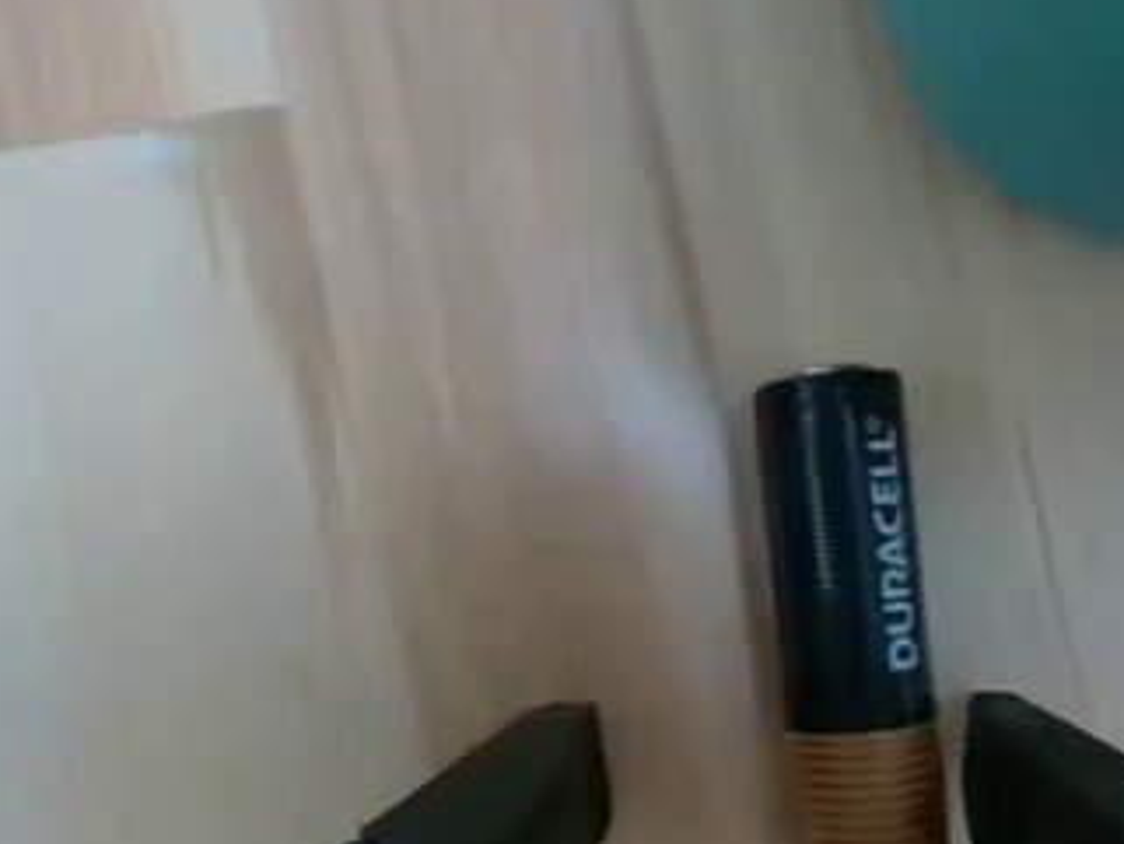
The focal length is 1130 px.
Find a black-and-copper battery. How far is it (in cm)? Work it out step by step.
Pixel: (828, 411)
Opposite edges: (781, 644), (927, 629)
Apparent size = √((927 - 781)² + (644 - 629)²) = 147 px
True size ≈ 1.3 cm
Distance from the camera = focal length × true size / apparent size = 1130 × 1.3 / 147 = 10.0 cm
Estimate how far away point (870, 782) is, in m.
0.096
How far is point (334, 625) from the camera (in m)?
0.099
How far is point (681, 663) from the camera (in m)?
0.103
